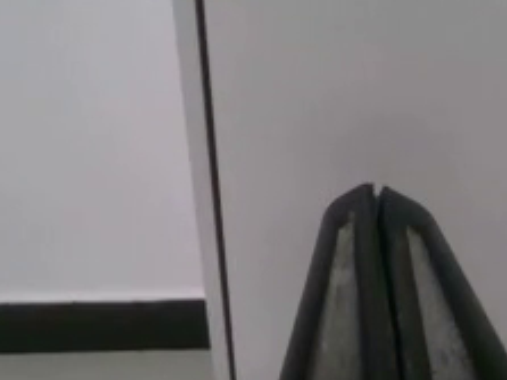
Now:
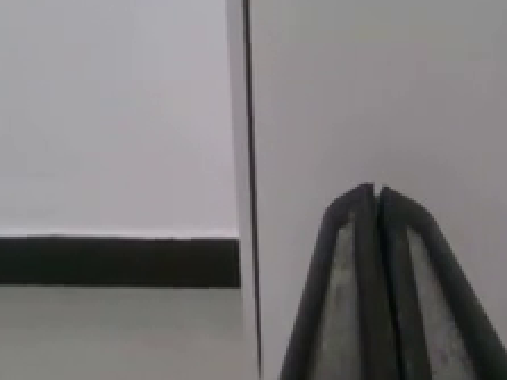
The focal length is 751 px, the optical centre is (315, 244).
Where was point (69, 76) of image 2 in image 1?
[14, 133]
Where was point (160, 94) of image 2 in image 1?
[118, 150]
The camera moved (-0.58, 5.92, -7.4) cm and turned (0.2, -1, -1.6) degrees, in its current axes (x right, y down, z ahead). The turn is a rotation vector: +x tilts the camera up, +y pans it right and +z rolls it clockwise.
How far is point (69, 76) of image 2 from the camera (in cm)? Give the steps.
Match in image 1: (14, 133)
Lens distortion: small
Without the rotation = (14, 133) rotated by (-0.2, 1, 1.6) degrees = (32, 128)
Disparity in y = 128 - 76 = 52 px
Pixels from centre = 128 - 244 = -116 px
Depth = (focal length * move down - pixels from centre * move ahead) / disparity = (751 * 5.92 - (-116) * (-7.4)) / 52 = (4445.92 - 858.4) / 52 = 3587.52 / 52 = 69.0 cm
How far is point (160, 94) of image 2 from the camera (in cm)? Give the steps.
Match in image 1: (118, 150)
Lens distortion: small
Without the rotation = (118, 150) rotated by (-0.2, 1, 1.6) degrees = (135, 148)
Disparity in y = 148 - 94 = 54 px
Pixels from centre = 148 - 244 = -96 px
Depth = (focal length * move down - pixels from centre * move ahead) / disparity = (751 * 5.92 - (-96) * (-7.4)) / 54 = (4445.92 - 710.4) / 54 = 3735.52 / 54 = 69.2 cm
